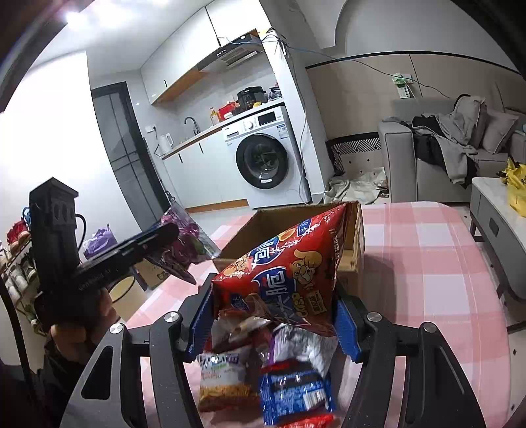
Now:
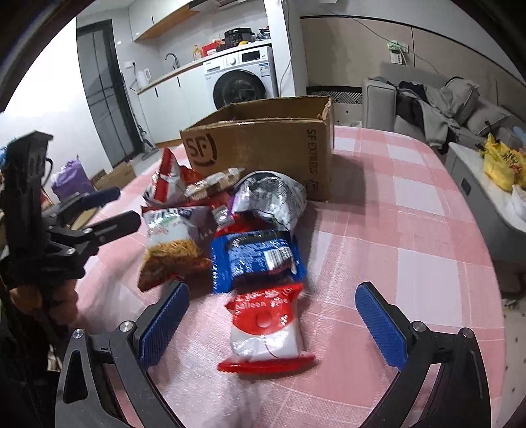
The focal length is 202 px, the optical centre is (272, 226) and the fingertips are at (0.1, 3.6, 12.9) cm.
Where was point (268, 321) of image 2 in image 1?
out of view
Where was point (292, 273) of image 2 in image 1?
[325, 407]
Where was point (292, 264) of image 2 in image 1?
[325, 402]
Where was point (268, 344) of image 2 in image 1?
out of view
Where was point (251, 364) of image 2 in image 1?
out of view
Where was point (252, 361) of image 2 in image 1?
out of view
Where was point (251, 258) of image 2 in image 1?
[292, 401]
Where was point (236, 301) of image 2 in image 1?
out of view
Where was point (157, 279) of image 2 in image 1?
[213, 408]
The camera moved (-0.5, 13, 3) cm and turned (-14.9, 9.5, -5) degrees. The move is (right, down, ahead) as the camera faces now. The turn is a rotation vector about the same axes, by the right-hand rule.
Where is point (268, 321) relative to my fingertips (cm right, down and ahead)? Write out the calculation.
Match in image 1: out of view, so can't triangulate
Depth ≈ 15.6 cm
Right of the camera ≈ -0.4 cm
Down from the camera ≈ 7.9 cm
From the fingertips = (right, down, depth) − fingertips = (-0.4, 7.9, 15.6) − (0.1, 3.6, 12.9) = (-0.5, 4.3, 2.7) cm
Is that point where the fingertips would close? no
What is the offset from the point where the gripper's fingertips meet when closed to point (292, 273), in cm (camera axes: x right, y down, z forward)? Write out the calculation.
Match in image 1: (325, 407)
Lens distortion: too large to triangulate
Depth ≈ 19.8 cm
Right of the camera = (x − centre x) × depth ÷ focal length = (292 − 272) × 19.8 ÷ 202 = 2.0 cm
Down from the camera = (y − centre y) × depth ÷ focal length = (273 − 226) × 19.8 ÷ 202 = 4.6 cm
From the fingertips = (right, down, depth) − fingertips = (2.0, 4.6, 19.8) − (0.1, 3.6, 12.9) = (1.9, 1.0, 6.9) cm
Is that point where the fingertips would close? no
